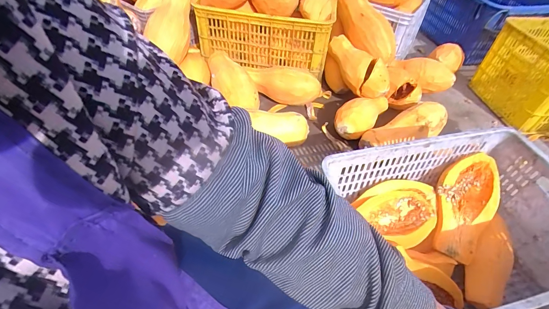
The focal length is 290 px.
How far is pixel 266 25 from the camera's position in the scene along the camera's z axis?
3.419ft

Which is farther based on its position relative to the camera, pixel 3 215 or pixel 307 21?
pixel 307 21

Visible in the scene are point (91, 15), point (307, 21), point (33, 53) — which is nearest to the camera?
point (33, 53)

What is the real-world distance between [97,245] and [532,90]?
151.7 centimetres

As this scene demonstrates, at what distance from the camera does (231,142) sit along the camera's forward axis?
211mm

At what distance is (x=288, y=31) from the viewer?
3.514 feet

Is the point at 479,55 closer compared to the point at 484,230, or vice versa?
the point at 484,230

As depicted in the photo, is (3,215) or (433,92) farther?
(433,92)

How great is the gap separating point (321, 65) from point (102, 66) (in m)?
1.096

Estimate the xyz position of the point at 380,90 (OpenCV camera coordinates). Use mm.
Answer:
(377, -228, 1028)

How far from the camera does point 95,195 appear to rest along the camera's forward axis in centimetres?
13.9

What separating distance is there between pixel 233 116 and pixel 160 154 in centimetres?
6.4

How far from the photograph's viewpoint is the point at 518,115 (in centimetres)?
118.2

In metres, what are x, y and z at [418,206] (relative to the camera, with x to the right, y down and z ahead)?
(0.354, 0.126, 0.707)

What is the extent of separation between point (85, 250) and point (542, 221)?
35.94 inches

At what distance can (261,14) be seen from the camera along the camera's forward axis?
1.004 meters

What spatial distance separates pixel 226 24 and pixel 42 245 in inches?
42.81

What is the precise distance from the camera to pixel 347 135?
3.260 ft

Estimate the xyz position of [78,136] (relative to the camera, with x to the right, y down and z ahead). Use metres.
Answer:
(-0.084, -0.008, 0.126)

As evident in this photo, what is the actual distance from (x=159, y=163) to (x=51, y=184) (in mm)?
61

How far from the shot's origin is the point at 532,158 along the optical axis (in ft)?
2.290

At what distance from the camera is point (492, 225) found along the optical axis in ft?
2.314

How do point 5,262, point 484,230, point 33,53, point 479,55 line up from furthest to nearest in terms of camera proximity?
1. point 479,55
2. point 484,230
3. point 5,262
4. point 33,53
